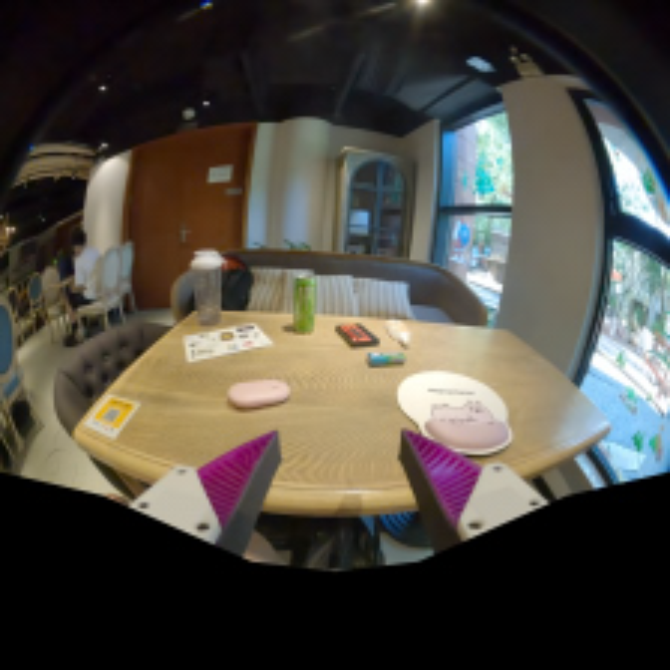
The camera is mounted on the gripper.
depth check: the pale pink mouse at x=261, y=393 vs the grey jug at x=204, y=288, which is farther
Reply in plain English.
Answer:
Of the pair the pale pink mouse at x=261, y=393 and the grey jug at x=204, y=288, the one farther out is the grey jug.
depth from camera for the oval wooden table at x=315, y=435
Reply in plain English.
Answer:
From where the picture was taken, the oval wooden table at x=315, y=435 is about 15 inches away.
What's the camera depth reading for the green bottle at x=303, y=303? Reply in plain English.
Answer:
The camera sees the green bottle at x=303, y=303 at a depth of 27 inches.
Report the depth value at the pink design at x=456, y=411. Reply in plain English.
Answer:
The pink design at x=456, y=411 appears at a camera distance of 17 inches.
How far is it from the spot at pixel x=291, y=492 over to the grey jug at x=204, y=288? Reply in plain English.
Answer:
Measured in 3D, the distance from the spot at pixel x=291, y=492 to the grey jug at x=204, y=288 is 23 inches.
